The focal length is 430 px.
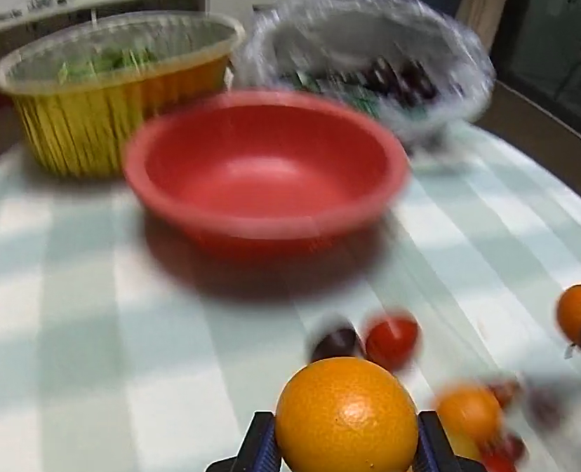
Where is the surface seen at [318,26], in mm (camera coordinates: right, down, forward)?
(24, -236, 443)

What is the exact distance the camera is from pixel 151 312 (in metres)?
0.25

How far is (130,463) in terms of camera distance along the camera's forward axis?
7.07 inches

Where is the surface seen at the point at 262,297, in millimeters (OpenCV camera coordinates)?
(-18, 38, 268)

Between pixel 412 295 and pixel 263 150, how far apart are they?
0.619 ft

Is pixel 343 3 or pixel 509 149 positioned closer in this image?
pixel 343 3

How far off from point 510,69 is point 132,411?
2977mm

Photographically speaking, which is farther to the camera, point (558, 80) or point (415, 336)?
point (558, 80)

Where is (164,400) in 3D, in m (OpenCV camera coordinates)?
(-0.068, 0.083, 0.208)

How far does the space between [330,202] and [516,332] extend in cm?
17.3

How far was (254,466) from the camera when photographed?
3.35 inches

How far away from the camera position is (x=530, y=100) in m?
2.24

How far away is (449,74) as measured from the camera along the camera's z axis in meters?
0.41

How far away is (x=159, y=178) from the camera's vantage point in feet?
1.01

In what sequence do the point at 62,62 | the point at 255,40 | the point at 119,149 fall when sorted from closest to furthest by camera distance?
the point at 119,149, the point at 255,40, the point at 62,62

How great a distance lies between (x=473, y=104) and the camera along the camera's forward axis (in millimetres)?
369

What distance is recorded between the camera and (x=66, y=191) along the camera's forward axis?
0.35m

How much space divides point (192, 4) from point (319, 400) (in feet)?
7.08

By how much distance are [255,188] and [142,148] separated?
0.335ft

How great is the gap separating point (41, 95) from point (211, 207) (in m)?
0.17

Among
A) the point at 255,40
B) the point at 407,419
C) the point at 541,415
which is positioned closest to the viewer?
the point at 407,419

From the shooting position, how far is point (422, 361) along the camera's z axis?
23.8 cm

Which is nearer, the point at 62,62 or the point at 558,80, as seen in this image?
the point at 62,62
